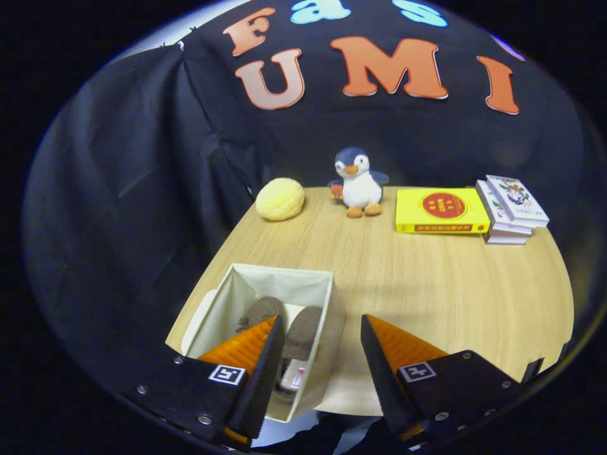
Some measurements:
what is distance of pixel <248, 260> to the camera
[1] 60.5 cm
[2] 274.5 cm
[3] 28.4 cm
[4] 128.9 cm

1

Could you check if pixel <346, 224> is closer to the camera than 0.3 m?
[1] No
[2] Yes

1

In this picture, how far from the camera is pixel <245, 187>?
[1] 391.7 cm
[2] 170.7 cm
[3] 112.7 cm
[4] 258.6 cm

3

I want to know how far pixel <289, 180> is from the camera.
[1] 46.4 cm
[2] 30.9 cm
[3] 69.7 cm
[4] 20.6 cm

3

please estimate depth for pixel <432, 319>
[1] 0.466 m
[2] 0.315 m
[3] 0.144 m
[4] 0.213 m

2

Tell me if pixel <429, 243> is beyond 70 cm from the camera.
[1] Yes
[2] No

2

